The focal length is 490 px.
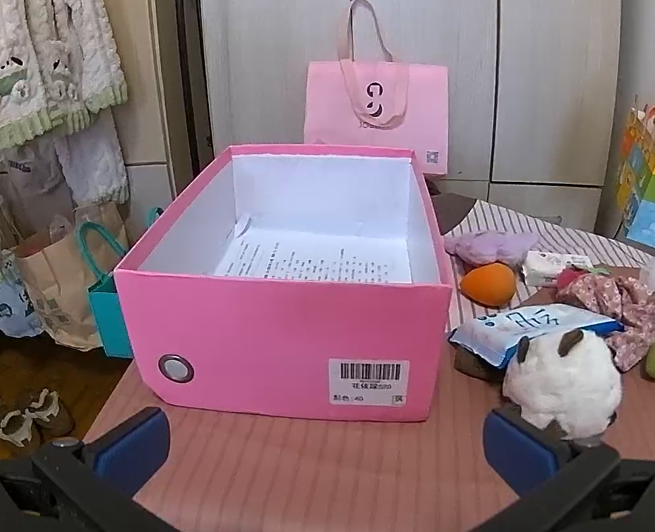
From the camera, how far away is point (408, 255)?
20.70 inches

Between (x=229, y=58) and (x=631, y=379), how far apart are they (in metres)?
1.069

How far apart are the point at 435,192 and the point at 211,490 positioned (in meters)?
0.955

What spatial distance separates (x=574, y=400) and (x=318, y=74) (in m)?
0.950

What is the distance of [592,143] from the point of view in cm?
115.2

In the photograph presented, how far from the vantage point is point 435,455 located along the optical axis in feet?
0.966

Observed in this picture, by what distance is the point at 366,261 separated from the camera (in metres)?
0.516

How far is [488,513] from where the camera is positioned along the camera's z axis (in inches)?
9.89

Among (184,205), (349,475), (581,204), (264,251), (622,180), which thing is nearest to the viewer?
(349,475)

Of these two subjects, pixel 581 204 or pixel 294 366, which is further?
pixel 581 204

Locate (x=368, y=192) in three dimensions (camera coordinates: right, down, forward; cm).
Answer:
(4.5, -8.2, 53.5)

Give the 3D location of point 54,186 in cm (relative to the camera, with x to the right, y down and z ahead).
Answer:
(-84.0, -25.9, 134.0)

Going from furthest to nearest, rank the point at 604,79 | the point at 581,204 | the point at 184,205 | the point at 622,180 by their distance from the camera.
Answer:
the point at 581,204 > the point at 604,79 > the point at 622,180 > the point at 184,205

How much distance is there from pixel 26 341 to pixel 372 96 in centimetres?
136.2

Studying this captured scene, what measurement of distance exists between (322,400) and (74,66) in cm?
112.1

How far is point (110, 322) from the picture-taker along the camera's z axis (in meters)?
1.072

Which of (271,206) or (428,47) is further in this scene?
(428,47)

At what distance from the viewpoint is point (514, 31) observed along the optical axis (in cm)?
103.0

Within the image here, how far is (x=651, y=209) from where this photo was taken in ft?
2.605

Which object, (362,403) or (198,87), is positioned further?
(198,87)

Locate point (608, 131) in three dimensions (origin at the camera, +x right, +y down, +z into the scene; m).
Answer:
(0.752, -0.374, 1.131)

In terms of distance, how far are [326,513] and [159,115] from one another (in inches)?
49.17

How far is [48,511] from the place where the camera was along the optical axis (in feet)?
0.252
